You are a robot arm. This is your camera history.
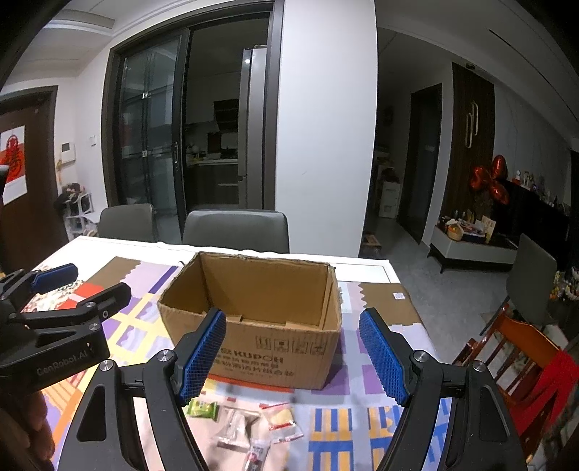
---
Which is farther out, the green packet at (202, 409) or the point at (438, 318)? the point at (438, 318)
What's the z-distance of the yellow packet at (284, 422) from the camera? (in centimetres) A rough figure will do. 24cm
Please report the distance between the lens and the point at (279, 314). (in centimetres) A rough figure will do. 41cm
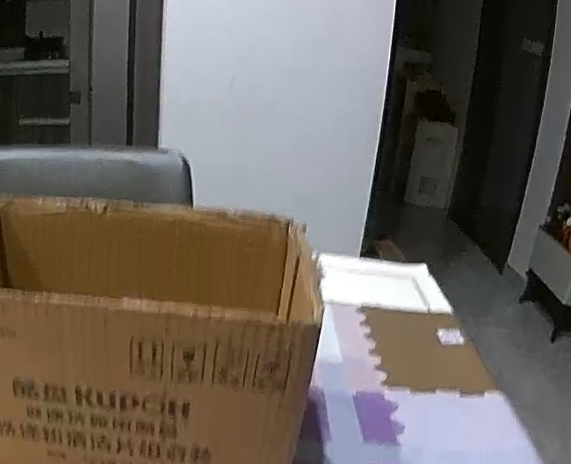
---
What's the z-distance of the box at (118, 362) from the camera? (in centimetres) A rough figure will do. 26cm
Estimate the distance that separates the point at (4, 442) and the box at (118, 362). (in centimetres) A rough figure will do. 11cm
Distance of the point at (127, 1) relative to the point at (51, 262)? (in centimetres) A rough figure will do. 122cm
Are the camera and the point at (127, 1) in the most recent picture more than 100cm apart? yes
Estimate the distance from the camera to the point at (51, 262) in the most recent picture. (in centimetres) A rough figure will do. 39cm
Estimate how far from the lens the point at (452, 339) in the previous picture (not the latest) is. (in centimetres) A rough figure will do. 119cm
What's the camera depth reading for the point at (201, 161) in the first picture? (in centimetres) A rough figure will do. 323cm
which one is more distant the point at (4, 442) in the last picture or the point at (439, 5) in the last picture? the point at (439, 5) in the last picture
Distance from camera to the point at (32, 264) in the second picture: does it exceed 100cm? no
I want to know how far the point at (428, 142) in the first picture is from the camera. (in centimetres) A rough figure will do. 226cm
